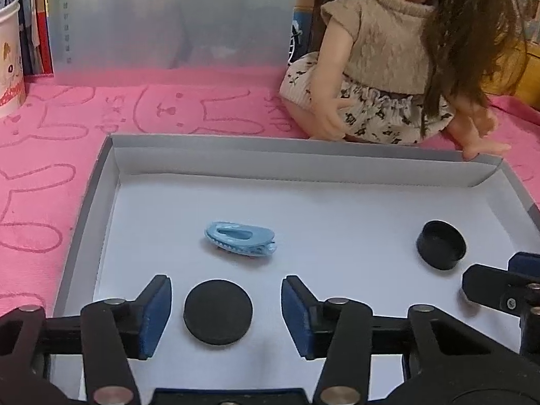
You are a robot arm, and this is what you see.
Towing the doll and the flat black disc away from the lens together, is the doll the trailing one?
no

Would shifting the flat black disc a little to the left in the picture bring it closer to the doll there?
no

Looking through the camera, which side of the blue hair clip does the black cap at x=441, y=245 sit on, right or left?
right

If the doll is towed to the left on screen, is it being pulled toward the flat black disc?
yes

